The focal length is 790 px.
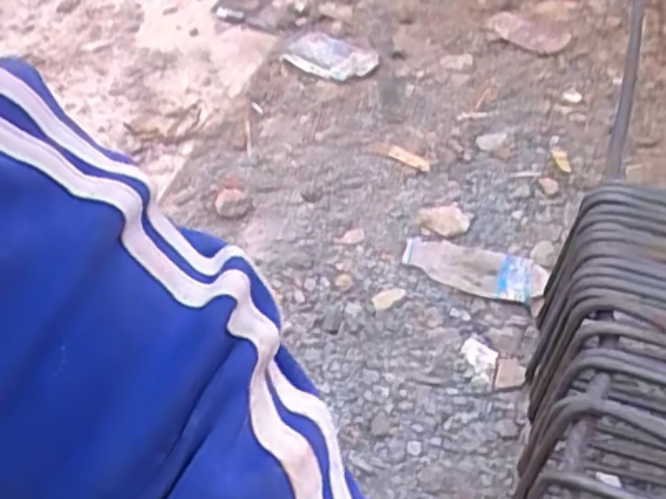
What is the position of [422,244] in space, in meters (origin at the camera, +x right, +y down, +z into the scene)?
(0.087, -0.005, 0.774)

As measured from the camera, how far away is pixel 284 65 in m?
0.929

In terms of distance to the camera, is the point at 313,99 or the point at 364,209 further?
the point at 313,99

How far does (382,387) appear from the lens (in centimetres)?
66.1

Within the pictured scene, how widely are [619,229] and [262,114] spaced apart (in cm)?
49.6

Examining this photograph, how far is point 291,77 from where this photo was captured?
0.923m

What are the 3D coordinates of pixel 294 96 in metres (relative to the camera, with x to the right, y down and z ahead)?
(-0.044, -0.177, 0.909)

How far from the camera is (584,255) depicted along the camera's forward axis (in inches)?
19.50

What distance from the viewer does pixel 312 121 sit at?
88.3 cm

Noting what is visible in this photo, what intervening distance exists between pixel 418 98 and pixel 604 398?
553 mm

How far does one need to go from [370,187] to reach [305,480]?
63.8 cm

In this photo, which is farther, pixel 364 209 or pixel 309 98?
pixel 309 98

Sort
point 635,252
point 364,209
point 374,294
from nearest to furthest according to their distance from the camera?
point 635,252, point 374,294, point 364,209

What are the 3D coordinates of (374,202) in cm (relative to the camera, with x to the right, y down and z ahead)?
(4.2, -4.9, 80.8)

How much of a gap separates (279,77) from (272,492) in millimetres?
793

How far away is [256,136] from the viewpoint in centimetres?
87.5

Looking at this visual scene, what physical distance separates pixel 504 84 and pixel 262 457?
34.70 inches

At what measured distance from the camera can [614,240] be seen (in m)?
0.488

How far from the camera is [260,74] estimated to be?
36.96 inches

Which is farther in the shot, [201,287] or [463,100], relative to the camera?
[463,100]

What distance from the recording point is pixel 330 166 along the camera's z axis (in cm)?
82.6

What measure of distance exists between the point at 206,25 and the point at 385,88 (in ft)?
0.795

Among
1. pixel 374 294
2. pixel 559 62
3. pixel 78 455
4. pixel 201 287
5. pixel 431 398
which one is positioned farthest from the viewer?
pixel 559 62
